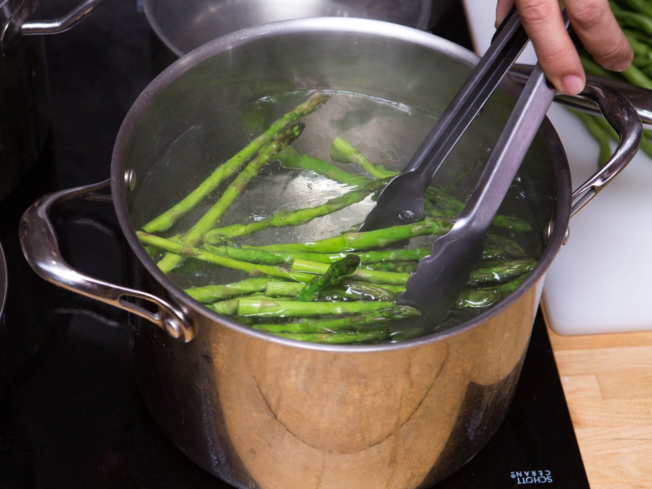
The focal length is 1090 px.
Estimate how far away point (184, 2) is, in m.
0.817
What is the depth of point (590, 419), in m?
0.669
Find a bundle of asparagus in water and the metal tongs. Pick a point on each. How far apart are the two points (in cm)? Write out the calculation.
Bundle of asparagus in water: pixel (326, 265), depth: about 61.7 cm
Metal tongs: pixel (488, 188), depth: about 57.0 cm
Offset in the image plane: about 9.4 cm
Depth offset = 61.7 - 57.0 = 4.7 cm
Distance = sqrt(offset in the image plane^2 + depth offset^2) = sqrt(9.4^2 + 4.7^2) = 10.5 cm
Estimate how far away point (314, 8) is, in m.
0.851
